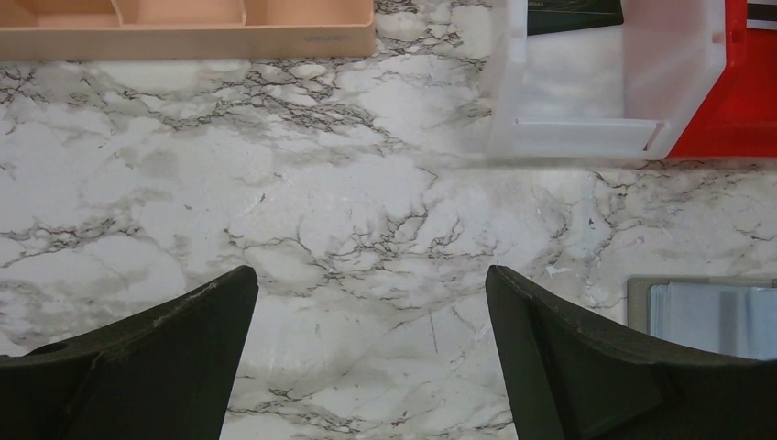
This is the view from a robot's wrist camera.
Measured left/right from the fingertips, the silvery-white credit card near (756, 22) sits 28.0 centimetres to the right.
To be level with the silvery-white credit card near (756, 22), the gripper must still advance 22.1 centimetres.
